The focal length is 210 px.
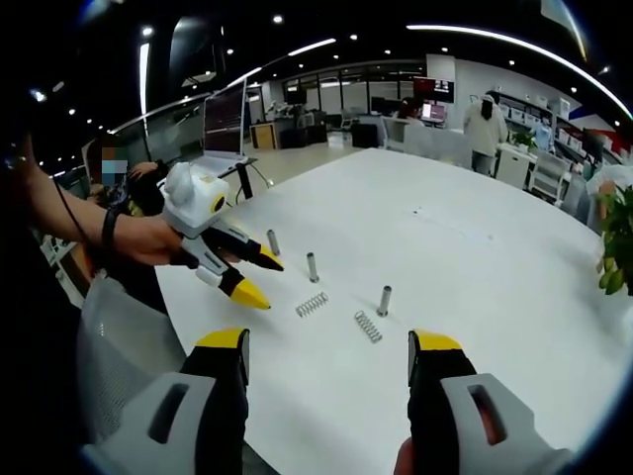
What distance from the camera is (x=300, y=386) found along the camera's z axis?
21.7 cm

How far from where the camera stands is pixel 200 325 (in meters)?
0.293

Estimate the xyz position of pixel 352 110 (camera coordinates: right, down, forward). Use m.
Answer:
(0.733, -3.480, 4.725)

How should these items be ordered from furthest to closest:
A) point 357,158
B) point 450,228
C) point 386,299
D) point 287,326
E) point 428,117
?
point 428,117 → point 357,158 → point 450,228 → point 287,326 → point 386,299

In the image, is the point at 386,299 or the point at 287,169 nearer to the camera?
the point at 386,299

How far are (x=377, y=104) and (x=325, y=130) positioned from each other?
60.11 inches

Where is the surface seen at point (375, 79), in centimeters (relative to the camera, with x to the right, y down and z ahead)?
(139.9, -450.2, 440.4)

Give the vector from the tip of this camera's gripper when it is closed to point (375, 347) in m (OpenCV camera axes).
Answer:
(0.064, 0.081, 0.127)

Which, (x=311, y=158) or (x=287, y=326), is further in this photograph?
(x=311, y=158)

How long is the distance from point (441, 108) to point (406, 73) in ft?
10.014

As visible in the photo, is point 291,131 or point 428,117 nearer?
point 428,117

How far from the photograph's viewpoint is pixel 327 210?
558mm

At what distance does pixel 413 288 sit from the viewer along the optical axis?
327 millimetres

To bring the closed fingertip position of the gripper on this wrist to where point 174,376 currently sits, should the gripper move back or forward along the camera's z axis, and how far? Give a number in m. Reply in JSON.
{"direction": "back", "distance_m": 0.073}

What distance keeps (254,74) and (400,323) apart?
7039 millimetres

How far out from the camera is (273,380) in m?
0.224

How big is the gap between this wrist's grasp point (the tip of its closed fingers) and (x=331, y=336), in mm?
165

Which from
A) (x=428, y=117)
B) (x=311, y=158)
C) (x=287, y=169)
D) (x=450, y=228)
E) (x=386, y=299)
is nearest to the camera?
(x=386, y=299)

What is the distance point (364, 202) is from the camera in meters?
0.581

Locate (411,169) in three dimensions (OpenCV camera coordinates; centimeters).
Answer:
(37.1, -30.9, 80.3)

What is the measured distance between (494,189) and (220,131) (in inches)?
42.09

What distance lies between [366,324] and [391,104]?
18.630 ft

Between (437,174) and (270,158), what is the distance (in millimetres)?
4181

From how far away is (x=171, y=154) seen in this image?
4281 mm

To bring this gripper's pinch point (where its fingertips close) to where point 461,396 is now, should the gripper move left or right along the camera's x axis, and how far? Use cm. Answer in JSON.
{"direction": "right", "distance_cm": 3.8}

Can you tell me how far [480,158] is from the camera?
1.881m

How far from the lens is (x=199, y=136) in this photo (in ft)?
15.069
